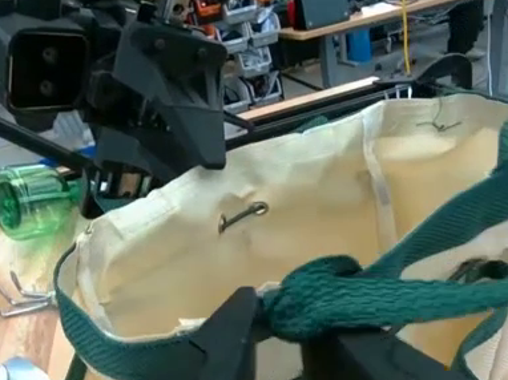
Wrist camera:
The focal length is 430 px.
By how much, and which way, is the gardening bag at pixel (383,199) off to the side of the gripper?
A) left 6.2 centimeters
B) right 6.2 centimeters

B

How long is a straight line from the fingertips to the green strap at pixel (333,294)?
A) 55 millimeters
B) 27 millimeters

B

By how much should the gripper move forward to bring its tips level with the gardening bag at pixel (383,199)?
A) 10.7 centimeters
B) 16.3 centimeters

A

